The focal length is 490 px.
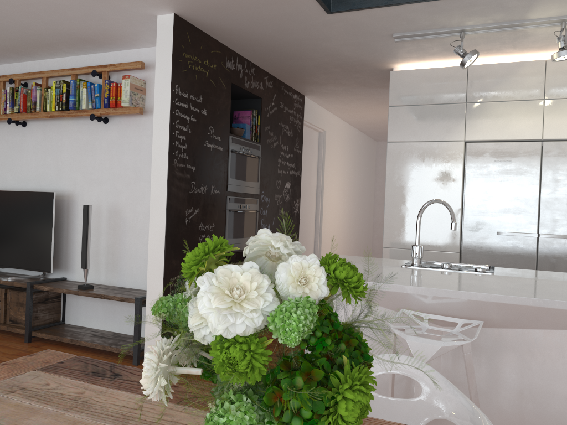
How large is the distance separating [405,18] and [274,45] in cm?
109

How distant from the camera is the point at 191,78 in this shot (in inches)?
139

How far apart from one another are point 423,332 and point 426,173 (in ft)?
7.42

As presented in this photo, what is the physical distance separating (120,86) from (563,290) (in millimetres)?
3451

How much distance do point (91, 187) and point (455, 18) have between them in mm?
3211

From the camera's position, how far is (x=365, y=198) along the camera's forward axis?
27.4ft

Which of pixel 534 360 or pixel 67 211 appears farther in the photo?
pixel 67 211

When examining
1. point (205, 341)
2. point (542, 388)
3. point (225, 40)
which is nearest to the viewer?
point (205, 341)

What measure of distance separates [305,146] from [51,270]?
3110 millimetres

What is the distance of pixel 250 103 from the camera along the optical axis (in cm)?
465

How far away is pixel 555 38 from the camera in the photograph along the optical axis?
351cm

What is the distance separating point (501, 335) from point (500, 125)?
7.29 feet

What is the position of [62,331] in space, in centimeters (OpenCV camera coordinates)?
(-188, 101, 417)

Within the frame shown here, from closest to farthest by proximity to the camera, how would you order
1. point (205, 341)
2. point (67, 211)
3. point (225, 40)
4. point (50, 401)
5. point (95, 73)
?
point (205, 341) < point (50, 401) < point (225, 40) < point (95, 73) < point (67, 211)

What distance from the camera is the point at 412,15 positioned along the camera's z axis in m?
3.21

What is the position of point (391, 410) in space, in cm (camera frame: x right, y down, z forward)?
(36, 67, 166)

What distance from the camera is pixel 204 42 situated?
3679 millimetres

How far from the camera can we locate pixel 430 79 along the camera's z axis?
4121 millimetres

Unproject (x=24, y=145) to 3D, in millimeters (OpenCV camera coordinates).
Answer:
(-2459, -634, 4665)

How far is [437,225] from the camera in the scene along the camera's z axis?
4088 mm

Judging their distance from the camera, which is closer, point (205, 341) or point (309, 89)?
point (205, 341)

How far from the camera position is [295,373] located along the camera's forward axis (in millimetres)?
621

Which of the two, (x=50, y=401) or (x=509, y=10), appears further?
(x=509, y=10)
